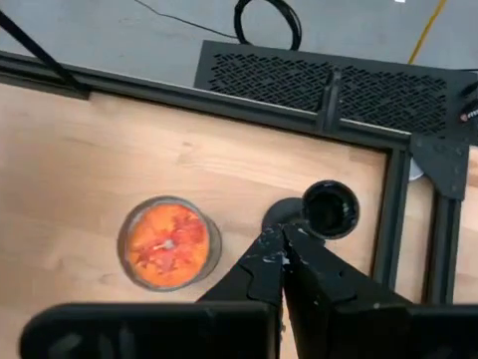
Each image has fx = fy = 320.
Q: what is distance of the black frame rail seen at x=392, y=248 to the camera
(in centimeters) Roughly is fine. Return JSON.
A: {"answer_cm": 32}
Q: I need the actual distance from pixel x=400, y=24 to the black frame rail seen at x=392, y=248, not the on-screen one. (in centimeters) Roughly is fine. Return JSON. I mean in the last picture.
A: {"answer_cm": 139}
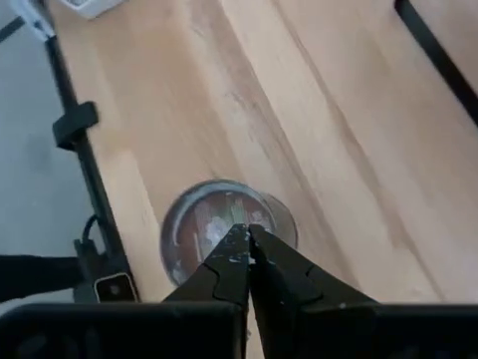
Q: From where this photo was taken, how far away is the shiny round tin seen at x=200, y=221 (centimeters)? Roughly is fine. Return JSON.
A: {"answer_cm": 21}
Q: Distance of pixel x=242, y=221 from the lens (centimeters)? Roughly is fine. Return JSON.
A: {"answer_cm": 20}
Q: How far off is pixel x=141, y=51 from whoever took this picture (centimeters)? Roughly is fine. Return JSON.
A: {"answer_cm": 33}
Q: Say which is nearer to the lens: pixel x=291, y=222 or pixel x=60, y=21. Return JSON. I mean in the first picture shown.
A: {"answer": "pixel x=291, y=222"}
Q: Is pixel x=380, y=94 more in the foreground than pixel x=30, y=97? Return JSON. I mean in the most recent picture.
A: {"answer": true}
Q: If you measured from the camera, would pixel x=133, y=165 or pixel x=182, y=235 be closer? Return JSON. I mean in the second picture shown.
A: {"answer": "pixel x=182, y=235"}
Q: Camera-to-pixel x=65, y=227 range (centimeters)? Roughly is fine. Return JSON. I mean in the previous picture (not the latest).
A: {"answer_cm": 35}
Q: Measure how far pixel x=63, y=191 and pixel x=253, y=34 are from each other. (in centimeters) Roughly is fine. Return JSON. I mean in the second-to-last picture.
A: {"answer_cm": 115}
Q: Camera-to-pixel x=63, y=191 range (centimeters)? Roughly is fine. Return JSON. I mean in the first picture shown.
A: {"answer_cm": 36}
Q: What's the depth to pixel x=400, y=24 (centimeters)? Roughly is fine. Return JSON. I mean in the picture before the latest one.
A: {"answer_cm": 136}
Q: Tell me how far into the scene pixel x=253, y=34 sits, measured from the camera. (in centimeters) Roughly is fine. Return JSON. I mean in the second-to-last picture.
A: {"answer_cm": 131}
